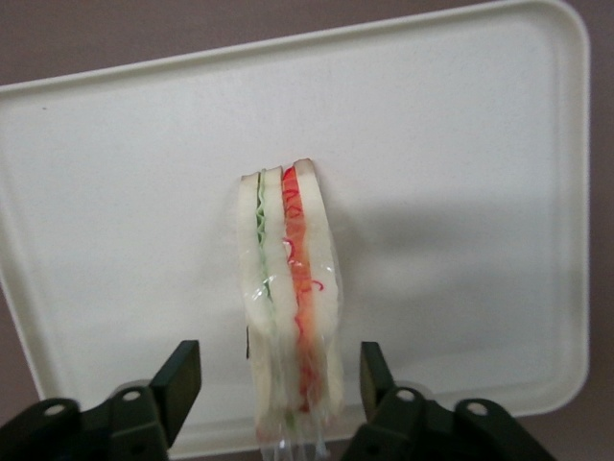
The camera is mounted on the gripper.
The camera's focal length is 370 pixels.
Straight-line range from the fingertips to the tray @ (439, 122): 0.17 meters.
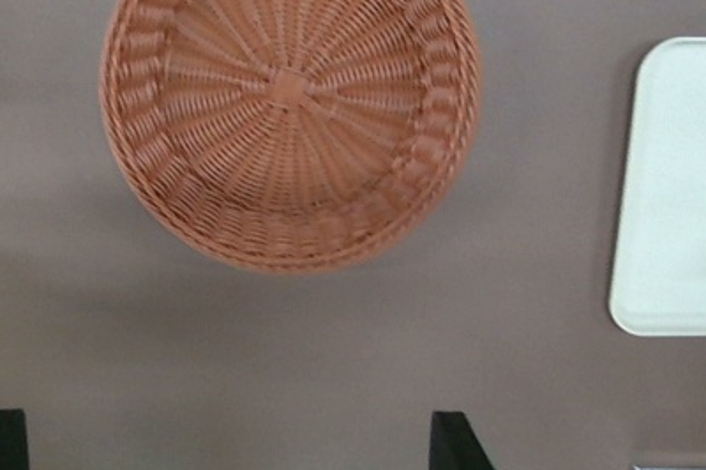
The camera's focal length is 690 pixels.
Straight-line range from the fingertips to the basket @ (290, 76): 0.43 meters.
